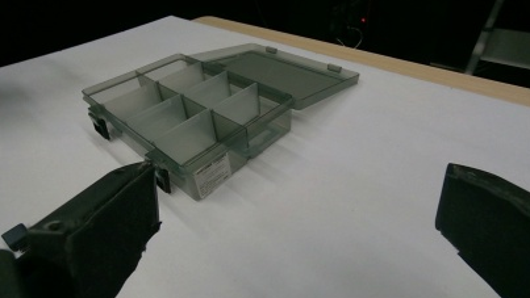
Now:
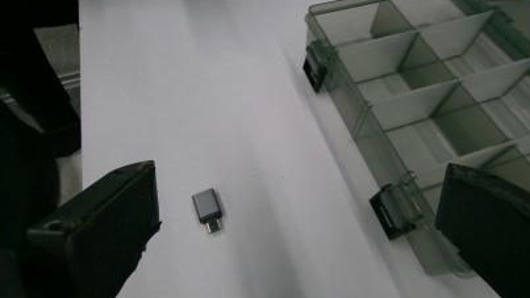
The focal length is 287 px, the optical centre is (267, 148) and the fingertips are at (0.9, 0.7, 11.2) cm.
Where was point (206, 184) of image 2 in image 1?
[16, 223]
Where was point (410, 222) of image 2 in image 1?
[164, 174]
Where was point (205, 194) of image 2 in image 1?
[15, 229]
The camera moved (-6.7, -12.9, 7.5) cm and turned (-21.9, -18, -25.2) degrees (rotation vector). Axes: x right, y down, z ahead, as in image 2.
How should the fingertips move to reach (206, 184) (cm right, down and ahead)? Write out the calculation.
In image 1: (16, 223)
Lens distortion: small
With the camera's turn undone = (16, 223) rotated by (21.9, 18, 25.2) degrees = (152, 31)
Parallax in y = 31 - 184 = -153 px
Pixels from centre = 31 - 148 = -117 px
Depth = (focal length * move down - pixels from centre * move ahead) / parallax = (287 * (-12.9) - (-117) * 7.5) / (-153) = (-3702.3 - (-877.5)) / (-153) = -2824.8 / (-153) = 18.5 cm
Right of the camera = (x - centre x) * depth / focal length = (206 - 267) * 18.5 / 287 = -3.9 cm
Down from the camera = (y - centre y) * depth / focal length = (184 - 148) * 18.5 / 287 = 2.3 cm
From the fingertips = (right, down, depth) - fingertips = (-3.9, 2.3, 18.5) - (0.9, 0.7, 11.2) = (-4.8, 1.6, 7.3) cm
Between the fingers? no
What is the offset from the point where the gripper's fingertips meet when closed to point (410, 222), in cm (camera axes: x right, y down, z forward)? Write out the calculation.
In image 1: (164, 174)
Lens distortion: small
With the camera's turn undone = (164, 174) rotated by (21.9, 18, 25.2) degrees = (276, 39)
Parallax in y = 39 - 222 = -183 px
Pixels from centre = 39 - 148 = -109 px
Depth = (focal length * move down - pixels from centre * move ahead) / parallax = (287 * (-12.9) - (-109) * 7.5) / (-183) = (-3702.3 - (-817.5)) / (-183) = -2884.8 / (-183) = 15.8 cm
Right of the camera = (x - centre x) * depth / focal length = (410 - 267) * 15.8 / 287 = 7.9 cm
Down from the camera = (y - centre y) * depth / focal length = (222 - 148) * 15.8 / 287 = 4.1 cm
From the fingertips = (right, down, depth) - fingertips = (7.9, 4.1, 15.8) - (0.9, 0.7, 11.2) = (7.0, 3.4, 4.6) cm
Between the fingers? no
